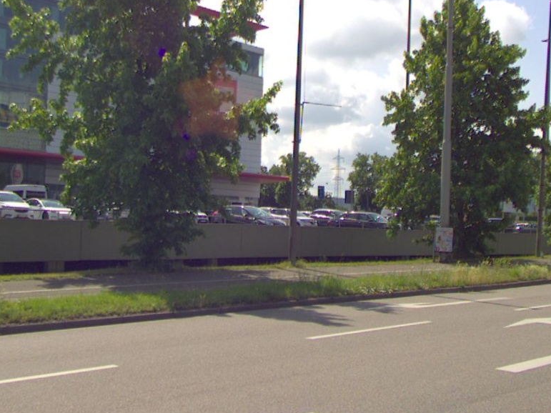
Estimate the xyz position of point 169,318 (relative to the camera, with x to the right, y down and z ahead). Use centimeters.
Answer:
(-170, 172, 1117)

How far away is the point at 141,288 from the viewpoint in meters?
14.1

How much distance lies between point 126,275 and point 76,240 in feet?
22.1

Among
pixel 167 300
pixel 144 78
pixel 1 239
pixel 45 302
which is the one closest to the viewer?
pixel 45 302

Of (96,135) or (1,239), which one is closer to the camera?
(96,135)

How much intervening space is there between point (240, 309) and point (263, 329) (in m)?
2.33

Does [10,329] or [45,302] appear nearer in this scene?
[10,329]

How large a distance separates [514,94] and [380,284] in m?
15.7

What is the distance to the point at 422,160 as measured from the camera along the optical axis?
97.2 ft

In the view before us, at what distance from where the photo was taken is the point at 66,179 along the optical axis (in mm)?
18350

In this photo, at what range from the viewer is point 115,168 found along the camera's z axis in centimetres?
1620

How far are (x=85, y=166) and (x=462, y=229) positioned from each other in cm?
1776

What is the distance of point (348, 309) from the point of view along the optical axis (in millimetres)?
12986

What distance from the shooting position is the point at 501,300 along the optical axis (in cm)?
1517

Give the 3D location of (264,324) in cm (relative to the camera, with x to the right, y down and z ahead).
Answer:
(-18, 171, 1068)

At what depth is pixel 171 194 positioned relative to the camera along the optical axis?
60.4 ft

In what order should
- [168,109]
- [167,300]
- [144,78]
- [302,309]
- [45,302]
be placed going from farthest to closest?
1. [144,78]
2. [168,109]
3. [302,309]
4. [167,300]
5. [45,302]

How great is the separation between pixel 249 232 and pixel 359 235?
7281mm

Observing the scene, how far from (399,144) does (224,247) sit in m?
8.22

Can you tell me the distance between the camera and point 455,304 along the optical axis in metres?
14.3

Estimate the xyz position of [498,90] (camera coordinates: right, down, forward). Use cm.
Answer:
(904, -455, 3019)

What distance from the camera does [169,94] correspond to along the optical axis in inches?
629

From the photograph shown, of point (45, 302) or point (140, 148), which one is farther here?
point (140, 148)
